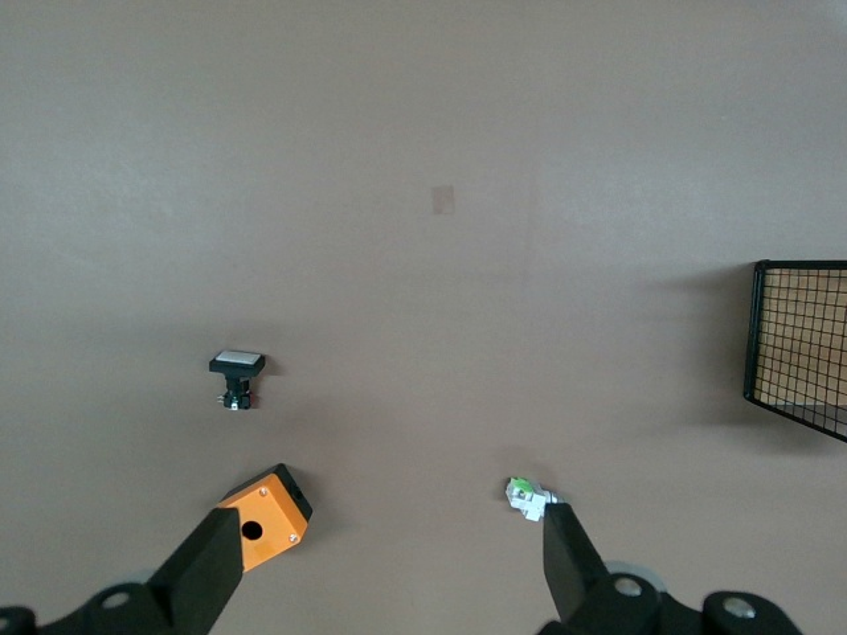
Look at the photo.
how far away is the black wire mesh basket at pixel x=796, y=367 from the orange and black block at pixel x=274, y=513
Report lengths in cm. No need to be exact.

56 cm

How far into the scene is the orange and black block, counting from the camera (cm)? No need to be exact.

52 cm

